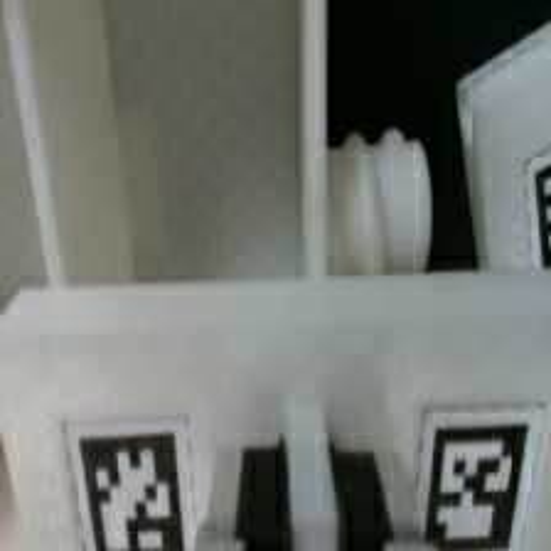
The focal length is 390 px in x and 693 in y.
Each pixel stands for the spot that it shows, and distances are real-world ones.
Input: What distance is there between point <72, 205> and point <178, 60>?
Output: 4.1 centimeters
Input: Point <485, 163> or point <313, 249>, farther from camera?
Output: point <485, 163>
Input: Tell me how far into the scene point <244, 163> sits, measured from the camera.
Output: 12.6 centimeters
